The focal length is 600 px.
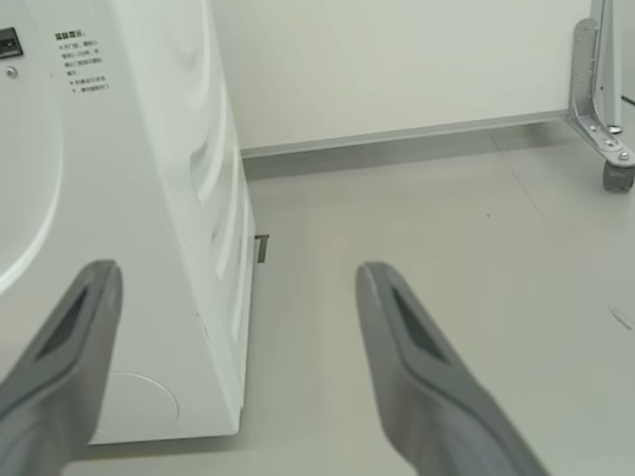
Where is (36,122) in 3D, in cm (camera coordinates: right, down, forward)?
(-19.1, -7.9, 38.8)

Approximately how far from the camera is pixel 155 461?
0.558 m

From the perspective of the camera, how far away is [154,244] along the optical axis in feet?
1.406

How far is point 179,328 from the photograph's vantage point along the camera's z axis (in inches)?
18.43

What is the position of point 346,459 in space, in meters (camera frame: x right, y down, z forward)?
(0.024, 0.186, 0.503)

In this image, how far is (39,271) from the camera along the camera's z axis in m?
0.431

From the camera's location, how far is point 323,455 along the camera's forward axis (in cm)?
51.2

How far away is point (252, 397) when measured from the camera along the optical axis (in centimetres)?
60.4

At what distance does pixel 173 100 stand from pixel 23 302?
19.8 cm

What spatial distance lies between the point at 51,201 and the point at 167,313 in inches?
4.85

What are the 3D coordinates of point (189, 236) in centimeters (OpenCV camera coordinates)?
(-9.8, -0.1, 44.8)

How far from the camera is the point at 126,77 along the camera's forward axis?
0.372 metres

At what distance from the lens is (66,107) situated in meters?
0.377

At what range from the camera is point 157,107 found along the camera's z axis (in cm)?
40.3
